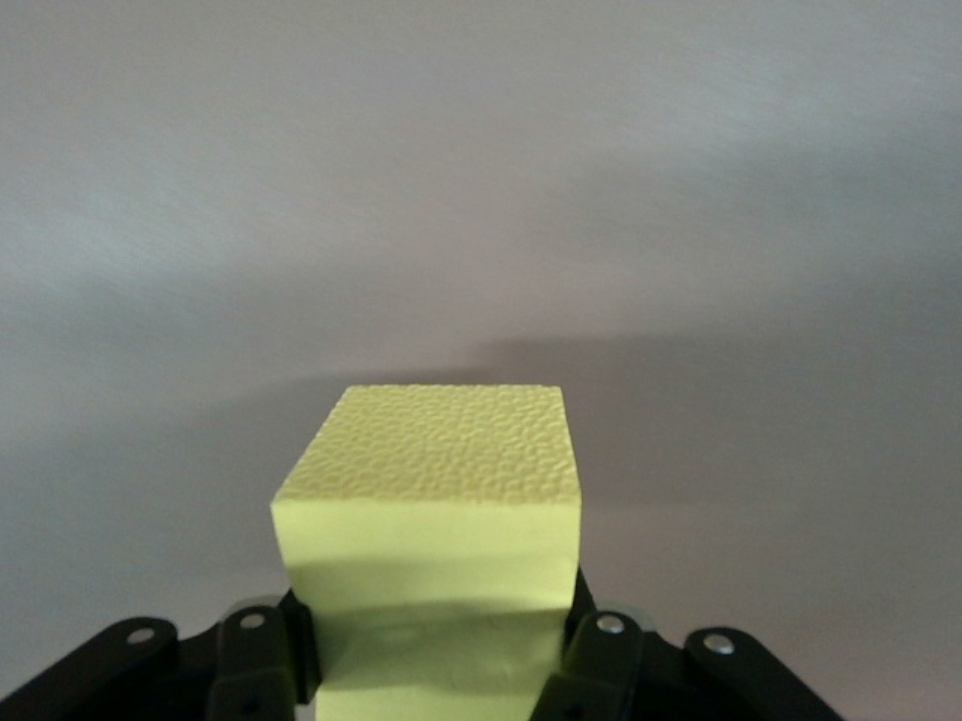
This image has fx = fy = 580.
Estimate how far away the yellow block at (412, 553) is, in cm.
12.0
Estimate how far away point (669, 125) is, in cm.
19.7
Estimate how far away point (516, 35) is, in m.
0.190
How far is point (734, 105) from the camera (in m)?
0.195
